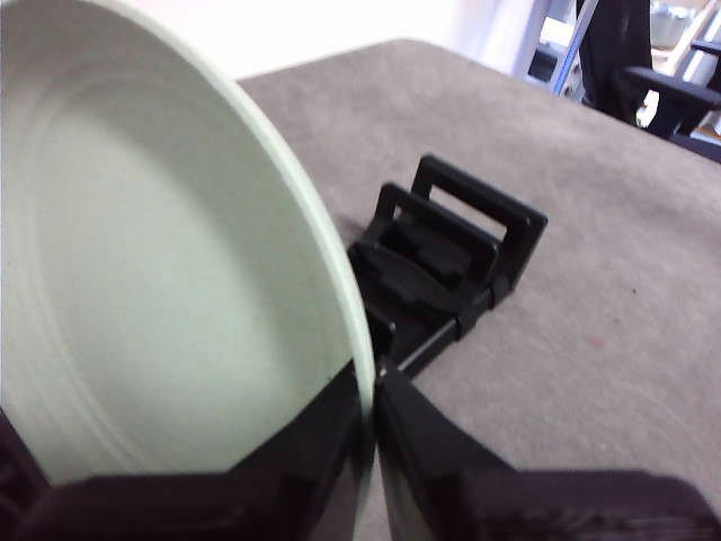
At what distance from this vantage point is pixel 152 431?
174 mm

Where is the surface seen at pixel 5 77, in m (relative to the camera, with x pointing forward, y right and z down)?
(0.146, -0.104, -0.056)

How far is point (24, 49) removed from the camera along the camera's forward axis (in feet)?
0.459

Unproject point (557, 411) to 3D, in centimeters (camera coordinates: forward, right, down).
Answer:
(35.0, 12.8, 9.6)

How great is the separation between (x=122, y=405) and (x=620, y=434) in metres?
0.311

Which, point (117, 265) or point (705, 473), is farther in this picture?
point (705, 473)

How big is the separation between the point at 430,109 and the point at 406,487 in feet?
2.135

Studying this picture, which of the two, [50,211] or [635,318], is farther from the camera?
[635,318]

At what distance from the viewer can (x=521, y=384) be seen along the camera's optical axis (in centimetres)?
36.3

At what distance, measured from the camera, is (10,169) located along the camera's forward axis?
16.1 cm

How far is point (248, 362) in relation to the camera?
15.3 centimetres

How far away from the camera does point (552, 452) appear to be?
327 millimetres

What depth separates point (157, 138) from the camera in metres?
0.141

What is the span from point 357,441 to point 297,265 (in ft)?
0.156

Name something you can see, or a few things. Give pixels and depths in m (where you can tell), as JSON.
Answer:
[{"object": "dark chair", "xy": [648, 68]}, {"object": "green plate", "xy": [159, 259], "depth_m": 0.154}]

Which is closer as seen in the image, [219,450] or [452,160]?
[219,450]

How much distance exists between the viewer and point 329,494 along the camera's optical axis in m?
0.082

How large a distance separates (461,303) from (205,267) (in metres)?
0.259
